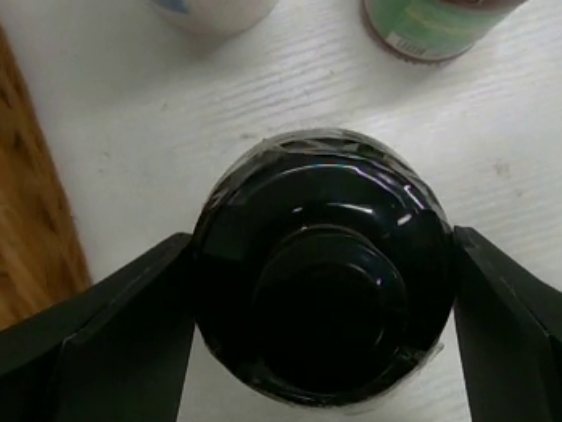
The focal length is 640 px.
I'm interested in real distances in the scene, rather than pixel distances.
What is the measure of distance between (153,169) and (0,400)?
7.83 inches

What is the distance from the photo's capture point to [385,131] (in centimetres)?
26.0

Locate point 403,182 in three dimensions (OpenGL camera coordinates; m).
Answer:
(0.028, 0.006, -0.143)

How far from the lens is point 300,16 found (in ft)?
0.85

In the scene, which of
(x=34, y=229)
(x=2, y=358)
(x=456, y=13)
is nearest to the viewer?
(x=2, y=358)

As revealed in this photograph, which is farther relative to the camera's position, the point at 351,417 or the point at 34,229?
the point at 351,417

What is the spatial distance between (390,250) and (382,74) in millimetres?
142

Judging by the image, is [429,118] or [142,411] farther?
[429,118]

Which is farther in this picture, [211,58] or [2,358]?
[211,58]

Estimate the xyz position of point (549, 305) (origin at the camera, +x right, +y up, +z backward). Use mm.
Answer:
(40, -14, -93)

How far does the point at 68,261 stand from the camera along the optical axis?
248 millimetres

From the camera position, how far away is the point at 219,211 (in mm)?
144

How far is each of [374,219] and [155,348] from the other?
2.03 inches

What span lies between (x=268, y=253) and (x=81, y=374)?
5.6 centimetres

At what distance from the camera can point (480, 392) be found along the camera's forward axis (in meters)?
0.12

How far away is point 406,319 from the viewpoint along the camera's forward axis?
133mm

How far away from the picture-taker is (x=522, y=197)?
0.26 m

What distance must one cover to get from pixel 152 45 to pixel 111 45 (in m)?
0.02

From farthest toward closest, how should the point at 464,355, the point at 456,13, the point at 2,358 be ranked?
the point at 456,13
the point at 464,355
the point at 2,358

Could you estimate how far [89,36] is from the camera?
0.26 m

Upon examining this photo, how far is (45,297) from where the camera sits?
20.9 centimetres

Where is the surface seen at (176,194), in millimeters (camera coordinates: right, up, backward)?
(-42, 7, -265)
